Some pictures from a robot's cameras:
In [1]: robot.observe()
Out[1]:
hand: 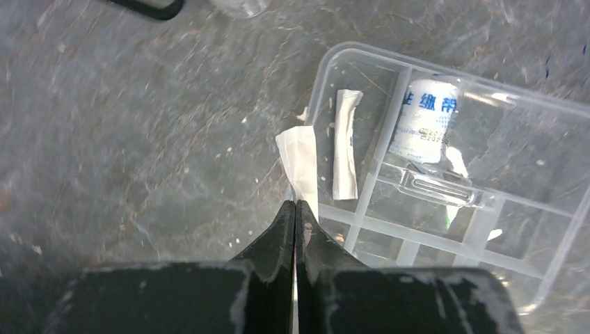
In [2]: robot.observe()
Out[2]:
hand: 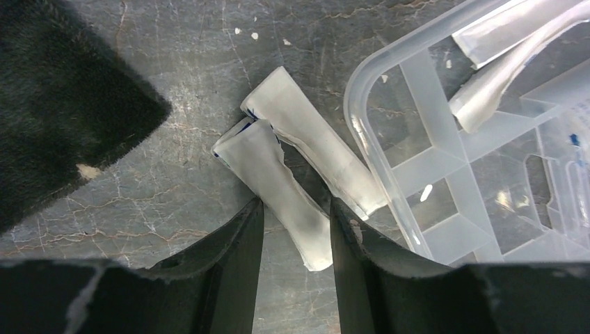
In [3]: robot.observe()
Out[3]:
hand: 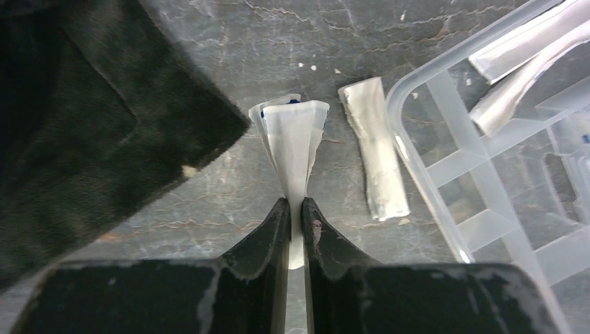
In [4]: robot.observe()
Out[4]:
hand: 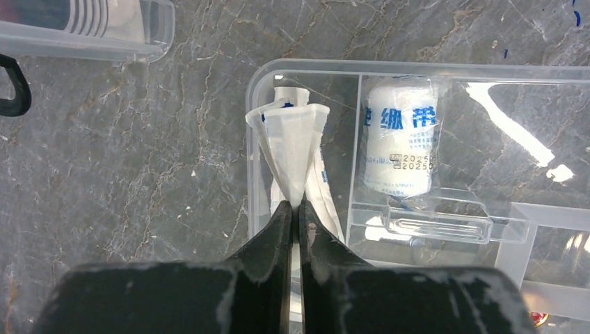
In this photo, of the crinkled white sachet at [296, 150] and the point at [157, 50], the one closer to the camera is the crinkled white sachet at [296, 150].
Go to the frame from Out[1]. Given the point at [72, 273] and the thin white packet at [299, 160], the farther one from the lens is the point at [72, 273].
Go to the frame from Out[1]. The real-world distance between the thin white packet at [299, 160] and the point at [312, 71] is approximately 11.0 centimeters.
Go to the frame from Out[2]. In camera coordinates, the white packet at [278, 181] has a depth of 14.1 centimeters.
